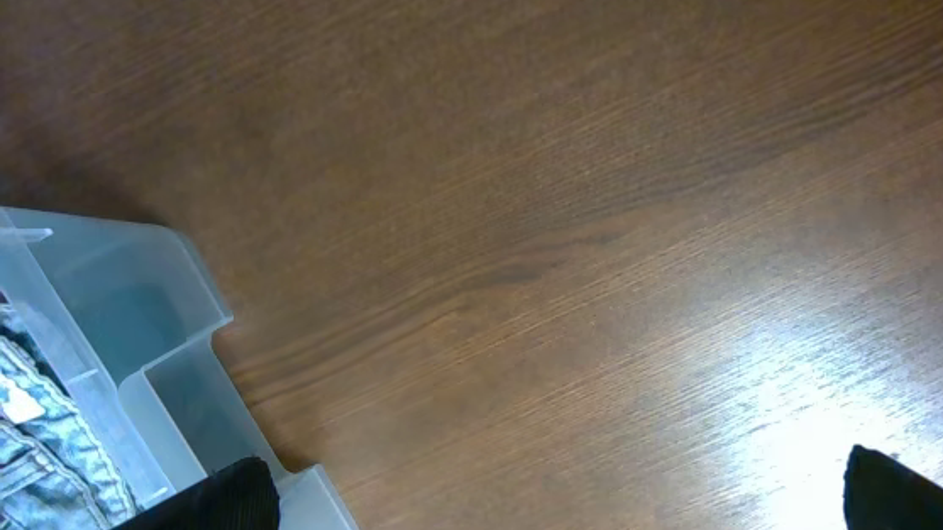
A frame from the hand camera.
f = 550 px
[request] How much should the end effector move right or left, up or down, and forward or back to get to the denim at pixel (65, 495)?
[A] 0.207 m to the right, 0.111 m down, 0.106 m forward [B] 0.207 m to the left, 0.111 m up, 0.106 m forward [C] 0.207 m to the left, 0.111 m down, 0.106 m forward [D] 0.207 m to the right, 0.111 m up, 0.106 m forward
[reply] [C] 0.207 m to the left, 0.111 m down, 0.106 m forward
